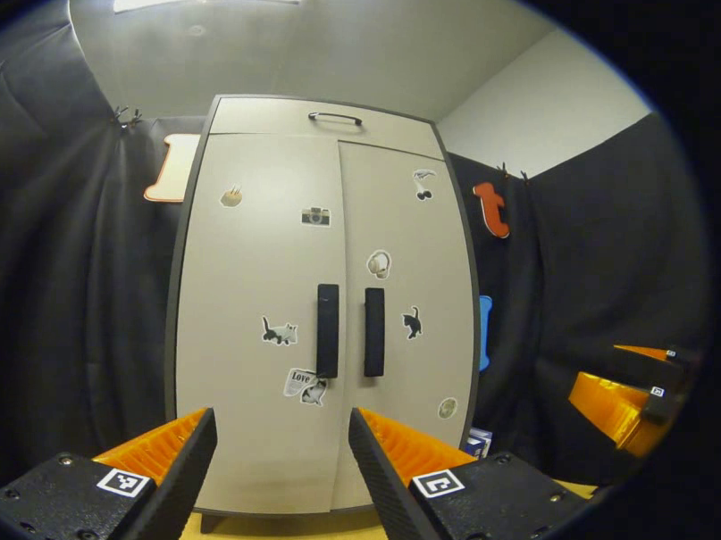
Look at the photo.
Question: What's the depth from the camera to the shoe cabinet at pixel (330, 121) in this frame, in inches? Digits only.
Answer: 21.3

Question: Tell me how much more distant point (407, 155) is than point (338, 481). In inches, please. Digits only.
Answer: 9.0

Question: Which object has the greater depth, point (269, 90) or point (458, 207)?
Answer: point (269, 90)

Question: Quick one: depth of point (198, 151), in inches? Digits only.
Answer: 16.4

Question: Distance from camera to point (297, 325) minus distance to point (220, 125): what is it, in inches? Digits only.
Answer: -3.1

